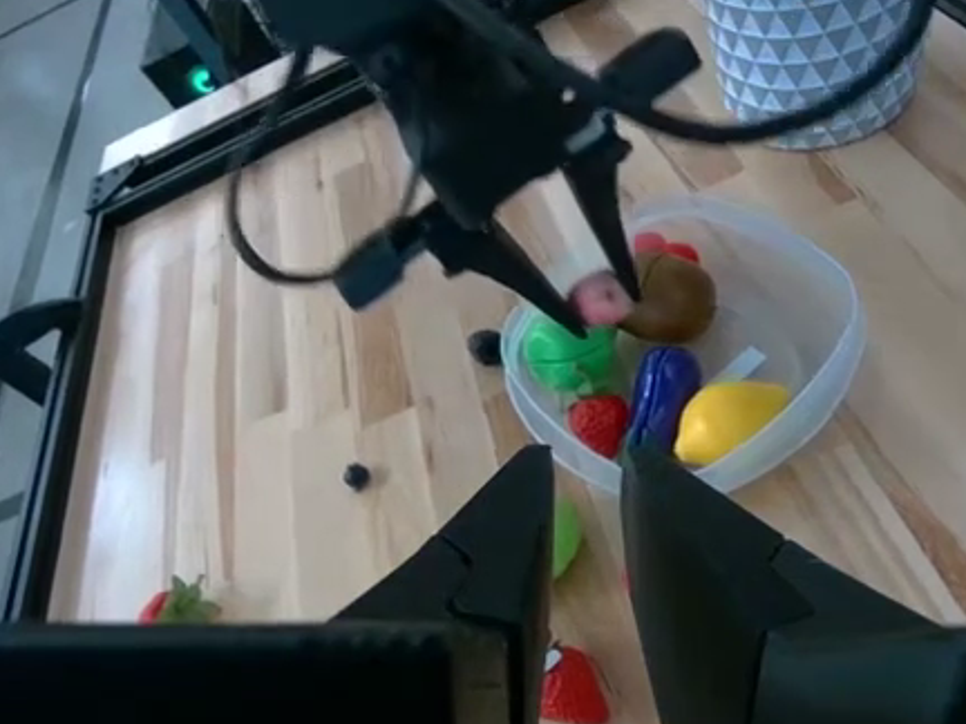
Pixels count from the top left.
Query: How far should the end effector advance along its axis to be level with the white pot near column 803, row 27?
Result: 35.1 cm
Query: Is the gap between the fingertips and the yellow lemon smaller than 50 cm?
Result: Yes
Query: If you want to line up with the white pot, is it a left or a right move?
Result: Right
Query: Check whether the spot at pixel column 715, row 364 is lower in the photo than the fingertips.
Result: No
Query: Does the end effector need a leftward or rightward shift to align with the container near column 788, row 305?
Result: Right
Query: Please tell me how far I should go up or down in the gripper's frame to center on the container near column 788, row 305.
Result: Down: 5.8 cm
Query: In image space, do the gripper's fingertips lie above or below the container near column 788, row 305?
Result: Below
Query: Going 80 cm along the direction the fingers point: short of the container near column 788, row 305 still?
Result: No
